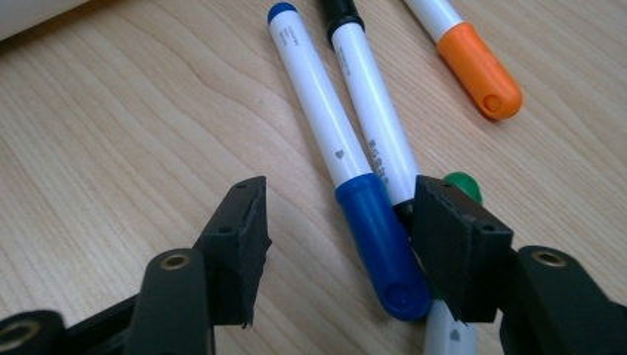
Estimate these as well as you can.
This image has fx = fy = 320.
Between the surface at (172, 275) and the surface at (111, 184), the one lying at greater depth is the surface at (111, 184).
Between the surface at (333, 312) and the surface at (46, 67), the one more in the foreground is the surface at (333, 312).
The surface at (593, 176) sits 14.2 cm from the camera.
